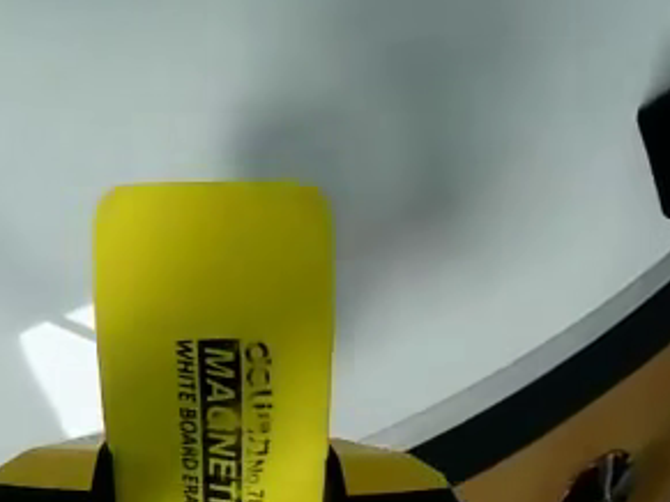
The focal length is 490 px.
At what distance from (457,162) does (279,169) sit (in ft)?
0.278

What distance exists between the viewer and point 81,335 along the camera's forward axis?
19.3 cm

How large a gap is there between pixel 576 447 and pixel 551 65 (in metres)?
1.380

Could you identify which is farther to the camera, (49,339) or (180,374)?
(49,339)

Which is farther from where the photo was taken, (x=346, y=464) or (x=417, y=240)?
(x=417, y=240)

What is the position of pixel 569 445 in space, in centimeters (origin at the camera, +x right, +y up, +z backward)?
(72.8, -56.3, -124.6)

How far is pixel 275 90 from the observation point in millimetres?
202

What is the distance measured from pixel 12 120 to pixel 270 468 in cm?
18.8

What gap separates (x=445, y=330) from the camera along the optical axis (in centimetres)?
23.2

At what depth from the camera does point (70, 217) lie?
188 millimetres

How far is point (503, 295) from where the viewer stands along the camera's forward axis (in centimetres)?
23.7

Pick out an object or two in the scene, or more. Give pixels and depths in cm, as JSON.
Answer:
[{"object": "yellow eraser", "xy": [215, 362], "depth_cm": 8.6}]

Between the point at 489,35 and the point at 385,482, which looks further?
the point at 489,35

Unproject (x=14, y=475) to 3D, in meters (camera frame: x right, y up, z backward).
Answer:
(-0.055, -0.043, -0.067)

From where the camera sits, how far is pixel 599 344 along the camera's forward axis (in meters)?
0.258

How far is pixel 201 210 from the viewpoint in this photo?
0.086 metres

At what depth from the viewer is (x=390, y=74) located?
21.3 cm

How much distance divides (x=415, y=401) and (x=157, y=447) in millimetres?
171
